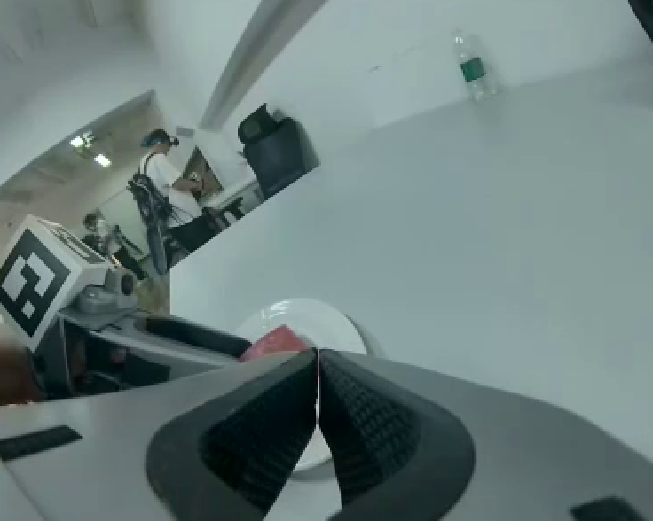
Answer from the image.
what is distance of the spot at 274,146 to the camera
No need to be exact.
1.54 m
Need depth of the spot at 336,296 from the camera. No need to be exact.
0.27 m
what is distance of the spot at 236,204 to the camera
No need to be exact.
1.73 m
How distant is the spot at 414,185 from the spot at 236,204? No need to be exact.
1.55 m
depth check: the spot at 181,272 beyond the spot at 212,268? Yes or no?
yes
